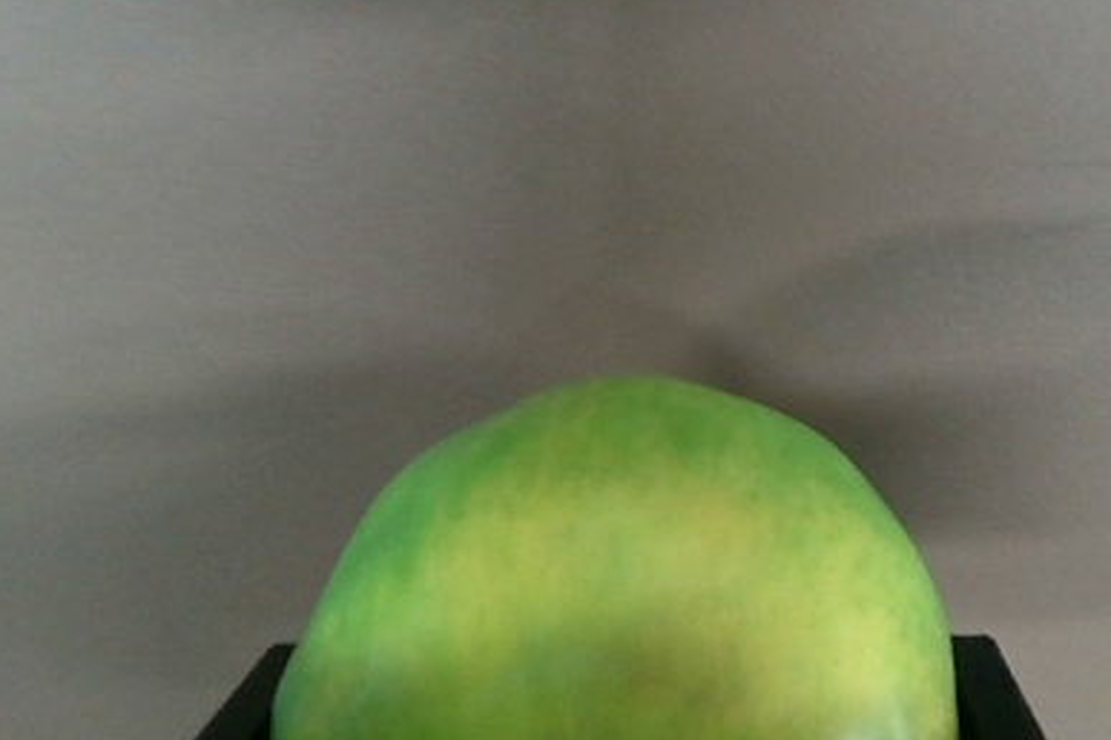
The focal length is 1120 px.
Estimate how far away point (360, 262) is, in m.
0.192
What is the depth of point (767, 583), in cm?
11.3
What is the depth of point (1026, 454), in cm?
19.9
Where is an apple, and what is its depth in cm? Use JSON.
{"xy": [621, 686], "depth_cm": 10.7}
